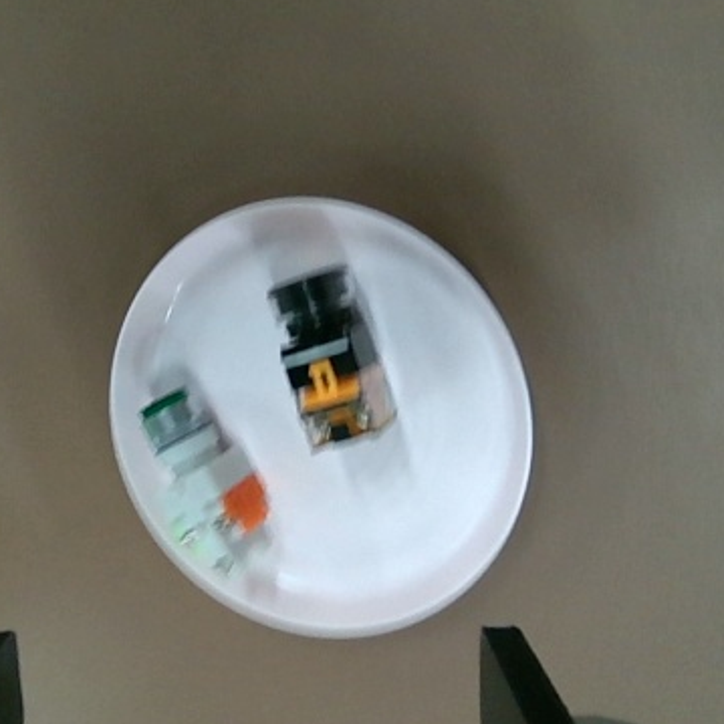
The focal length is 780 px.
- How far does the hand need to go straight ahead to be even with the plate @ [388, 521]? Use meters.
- 0.164 meters
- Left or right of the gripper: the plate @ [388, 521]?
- right
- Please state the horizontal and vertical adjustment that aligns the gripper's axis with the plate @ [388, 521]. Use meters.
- 0.049 meters right, then 0.029 meters down
